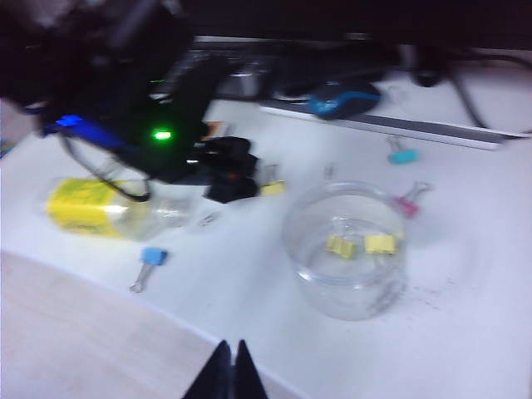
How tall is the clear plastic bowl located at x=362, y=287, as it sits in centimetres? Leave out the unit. 6.3
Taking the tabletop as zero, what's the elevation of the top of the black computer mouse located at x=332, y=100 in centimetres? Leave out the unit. 4.3
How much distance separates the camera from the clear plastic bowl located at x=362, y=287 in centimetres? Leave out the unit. 27.9
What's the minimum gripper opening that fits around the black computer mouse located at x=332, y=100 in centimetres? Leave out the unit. 4.1
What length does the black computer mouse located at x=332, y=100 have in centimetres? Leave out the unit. 9.2
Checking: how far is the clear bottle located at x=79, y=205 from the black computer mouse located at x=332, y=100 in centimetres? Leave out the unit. 31.0
